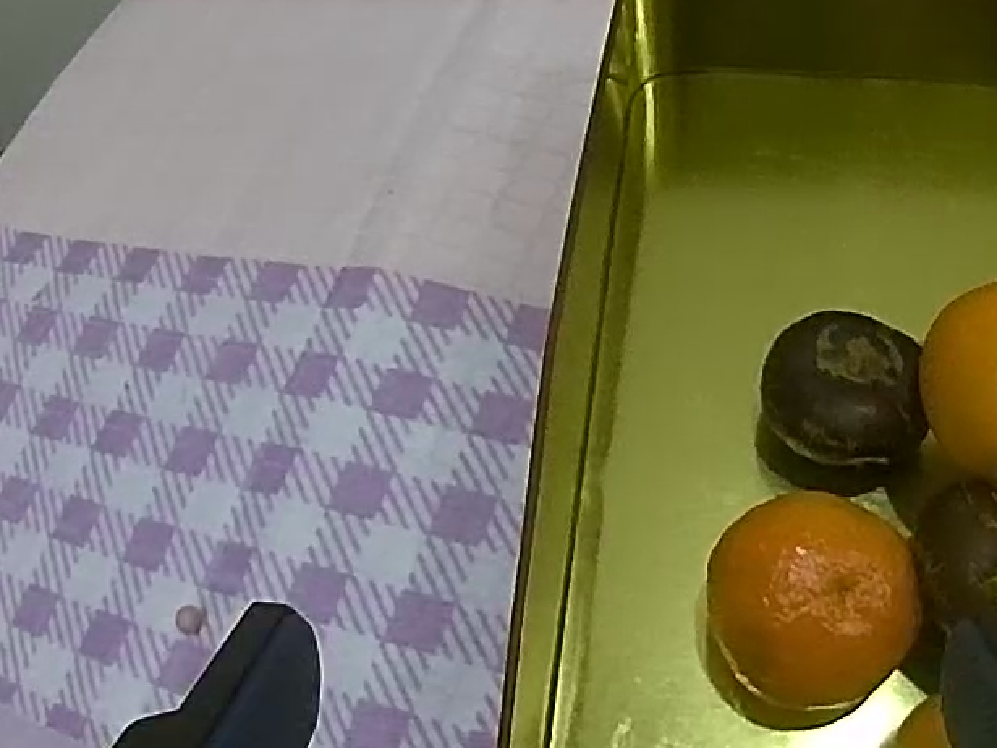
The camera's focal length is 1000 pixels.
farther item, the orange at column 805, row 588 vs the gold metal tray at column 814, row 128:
The gold metal tray.
